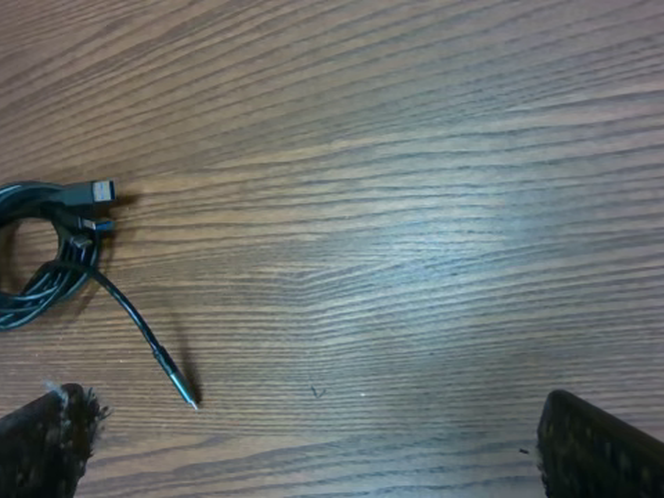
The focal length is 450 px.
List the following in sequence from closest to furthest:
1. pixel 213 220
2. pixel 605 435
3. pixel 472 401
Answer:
pixel 605 435, pixel 472 401, pixel 213 220

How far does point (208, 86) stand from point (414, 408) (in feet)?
0.763

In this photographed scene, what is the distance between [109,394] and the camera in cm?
28.9

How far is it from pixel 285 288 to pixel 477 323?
0.352 feet

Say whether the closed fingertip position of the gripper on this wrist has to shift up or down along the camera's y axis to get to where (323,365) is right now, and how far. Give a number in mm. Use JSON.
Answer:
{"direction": "down", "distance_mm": 31}

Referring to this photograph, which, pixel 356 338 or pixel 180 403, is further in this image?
pixel 180 403

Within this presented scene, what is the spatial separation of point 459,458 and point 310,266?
0.127m

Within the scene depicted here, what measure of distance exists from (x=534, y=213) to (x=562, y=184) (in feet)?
0.064

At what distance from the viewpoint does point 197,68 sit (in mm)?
293

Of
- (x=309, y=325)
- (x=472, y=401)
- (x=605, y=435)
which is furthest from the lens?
(x=309, y=325)

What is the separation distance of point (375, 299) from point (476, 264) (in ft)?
0.184

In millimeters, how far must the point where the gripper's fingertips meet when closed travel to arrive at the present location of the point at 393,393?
155

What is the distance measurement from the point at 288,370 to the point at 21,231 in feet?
0.746

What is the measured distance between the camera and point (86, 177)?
31.0cm

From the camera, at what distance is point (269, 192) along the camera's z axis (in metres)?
0.270

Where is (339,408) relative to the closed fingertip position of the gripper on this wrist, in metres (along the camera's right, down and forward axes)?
(0.006, 0.054, 0.153)

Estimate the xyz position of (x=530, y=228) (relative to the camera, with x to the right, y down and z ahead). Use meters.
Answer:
(0.101, -0.010, 0.229)

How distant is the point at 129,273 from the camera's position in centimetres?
29.3

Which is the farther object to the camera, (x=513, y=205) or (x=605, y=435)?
(x=513, y=205)

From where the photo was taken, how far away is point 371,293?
0.814ft

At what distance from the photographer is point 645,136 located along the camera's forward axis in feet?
0.717

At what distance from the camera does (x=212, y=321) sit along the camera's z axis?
10.76 inches

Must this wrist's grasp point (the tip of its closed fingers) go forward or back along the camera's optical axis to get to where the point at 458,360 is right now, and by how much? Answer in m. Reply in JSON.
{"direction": "forward", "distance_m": 0.138}

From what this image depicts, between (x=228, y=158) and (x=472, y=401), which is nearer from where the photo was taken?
(x=472, y=401)

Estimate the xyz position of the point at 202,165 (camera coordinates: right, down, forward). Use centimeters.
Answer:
(-8.3, -5.3, 28.5)

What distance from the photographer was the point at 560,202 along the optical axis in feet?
0.742

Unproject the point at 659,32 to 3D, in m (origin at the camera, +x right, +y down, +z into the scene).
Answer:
(0.161, -0.106, 0.221)
